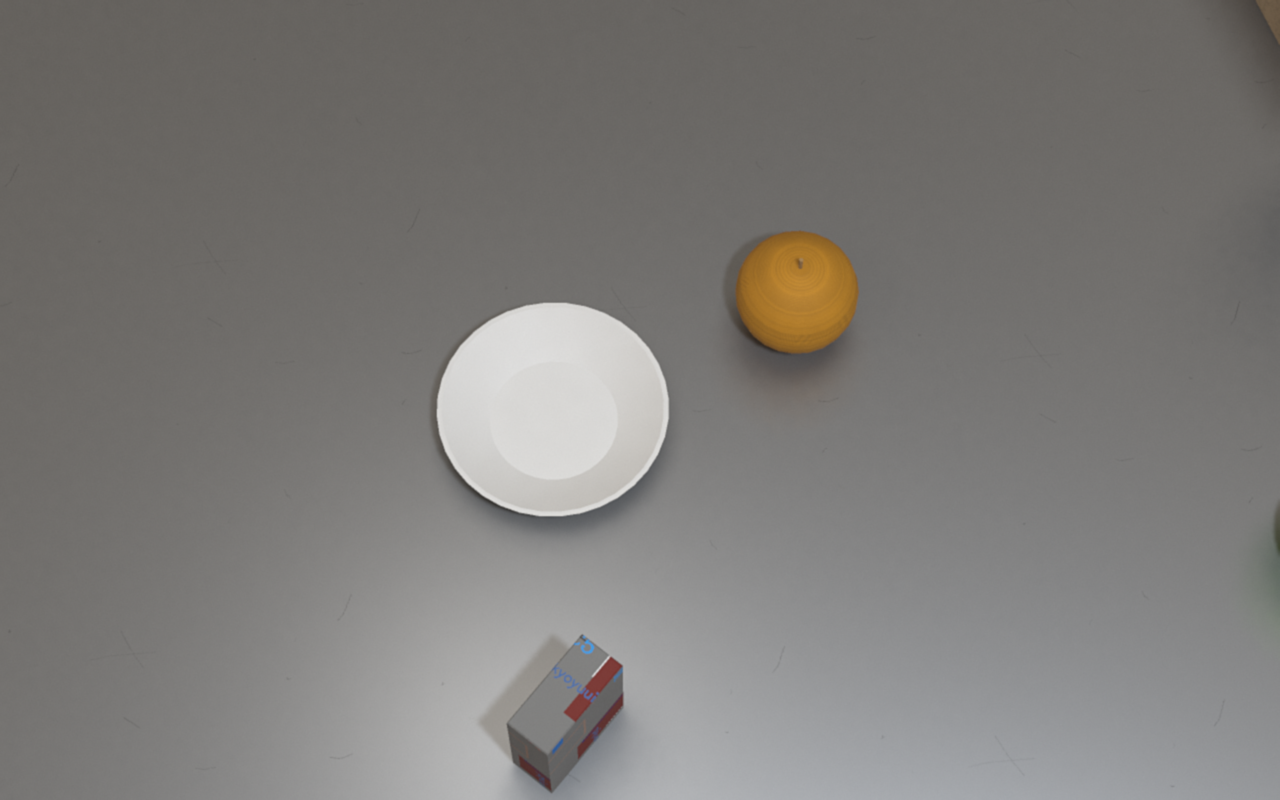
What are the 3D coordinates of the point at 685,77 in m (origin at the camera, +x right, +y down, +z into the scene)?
(0.030, -0.211, 1.696)

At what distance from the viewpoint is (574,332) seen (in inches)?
63.32

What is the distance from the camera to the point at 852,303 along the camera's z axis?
158.0 cm

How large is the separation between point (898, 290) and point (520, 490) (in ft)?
0.900

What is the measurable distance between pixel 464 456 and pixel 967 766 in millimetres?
352

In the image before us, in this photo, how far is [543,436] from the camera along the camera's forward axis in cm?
159.3

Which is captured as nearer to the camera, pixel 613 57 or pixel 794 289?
pixel 794 289

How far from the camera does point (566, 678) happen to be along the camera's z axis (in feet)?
4.751

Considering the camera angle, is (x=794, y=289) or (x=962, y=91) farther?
(x=962, y=91)

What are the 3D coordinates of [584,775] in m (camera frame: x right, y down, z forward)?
(-0.032, 0.219, 1.513)

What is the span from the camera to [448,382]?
1.586m

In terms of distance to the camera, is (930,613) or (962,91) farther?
(962,91)

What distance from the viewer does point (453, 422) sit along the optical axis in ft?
5.184

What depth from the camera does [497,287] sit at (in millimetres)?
1637

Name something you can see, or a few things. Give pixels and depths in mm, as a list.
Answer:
- box [566,713]: 1440 mm

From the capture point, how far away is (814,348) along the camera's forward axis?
1.587 m

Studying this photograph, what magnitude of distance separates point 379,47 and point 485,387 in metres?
0.258

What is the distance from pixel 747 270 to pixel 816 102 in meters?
0.166
